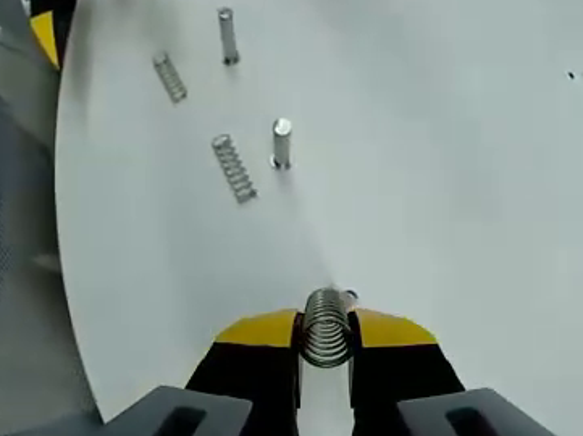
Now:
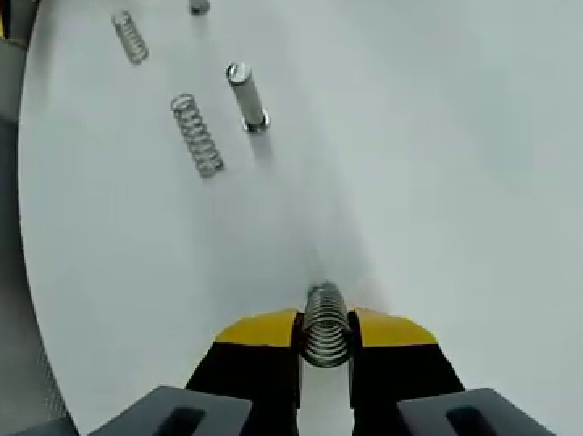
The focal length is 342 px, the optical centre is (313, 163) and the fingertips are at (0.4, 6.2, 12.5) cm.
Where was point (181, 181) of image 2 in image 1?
[214, 208]
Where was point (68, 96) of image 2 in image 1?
[109, 123]
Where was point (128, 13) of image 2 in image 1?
[166, 54]
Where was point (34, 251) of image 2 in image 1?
[72, 261]
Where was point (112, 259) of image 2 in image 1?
[152, 269]
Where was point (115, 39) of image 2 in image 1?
[155, 76]
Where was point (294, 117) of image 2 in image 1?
[311, 158]
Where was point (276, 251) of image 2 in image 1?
[295, 265]
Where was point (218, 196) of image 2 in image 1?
[248, 221]
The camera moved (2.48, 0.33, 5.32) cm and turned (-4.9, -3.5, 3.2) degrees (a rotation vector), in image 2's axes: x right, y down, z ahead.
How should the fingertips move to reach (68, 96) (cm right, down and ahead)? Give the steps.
In image 1: (109, 123)
Lens distortion: too large to triangulate
Depth: about 20.9 cm
Right of the camera: about -18.7 cm
Down from the camera: about -5.1 cm
Offset = (right, down, depth) - fingertips = (-18.7, -5.1, 20.9) - (0.4, 6.2, 12.5) = (-19.1, -11.3, 8.4) cm
Would the fingertips close on that exact spot? no
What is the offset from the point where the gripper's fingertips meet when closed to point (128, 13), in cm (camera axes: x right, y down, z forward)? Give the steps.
In image 1: (166, 54)
Lens distortion: too large to triangulate
Depth: about 23.2 cm
Right of the camera: about -15.2 cm
Down from the camera: about -12.3 cm
Offset = (right, down, depth) - fingertips = (-15.2, -12.3, 23.2) - (0.4, 6.2, 12.5) = (-15.6, -18.5, 10.7) cm
Would the fingertips close on that exact spot? no
